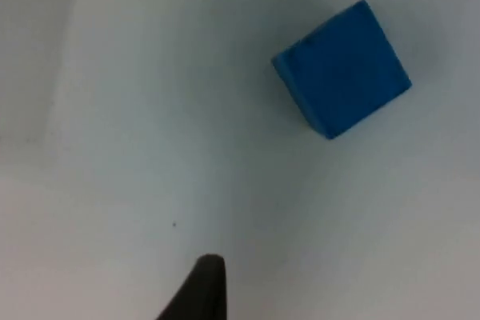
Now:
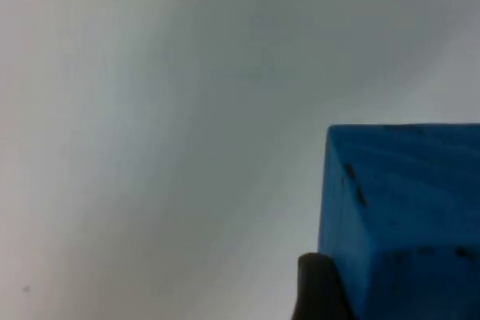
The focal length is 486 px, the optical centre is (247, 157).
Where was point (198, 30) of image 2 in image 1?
out of view
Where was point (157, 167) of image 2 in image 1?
[248, 102]
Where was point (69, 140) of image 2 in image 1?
[183, 97]
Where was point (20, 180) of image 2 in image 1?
[157, 136]
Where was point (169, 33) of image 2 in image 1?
out of view
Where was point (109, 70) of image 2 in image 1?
[198, 37]
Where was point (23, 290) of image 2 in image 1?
[177, 224]
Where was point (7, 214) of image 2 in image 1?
[154, 165]
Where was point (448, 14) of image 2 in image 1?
out of view
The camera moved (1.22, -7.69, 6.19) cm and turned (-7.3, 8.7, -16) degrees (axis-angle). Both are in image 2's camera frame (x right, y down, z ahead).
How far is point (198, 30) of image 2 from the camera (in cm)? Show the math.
In image 1: out of view, so can't triangulate
Depth by eye: about 19.3 cm
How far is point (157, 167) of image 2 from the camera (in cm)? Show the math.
In image 1: (248, 102)
Lens distortion: small
With the camera's turn undone = (248, 102) rotated by (7.3, -8.7, 16) degrees = (198, 30)
Parallax in y = 30 - 167 = -137 px
Pixels from centre = 30 - 157 = -127 px
Depth = (focal length * move down - pixels from centre * move ahead) / parallax = (486 * (-7.69) - (-127) * 6.19) / (-137) = (-3737.34 - (-786.13)) / (-137) = -2951.21 / (-137) = 21.5 cm
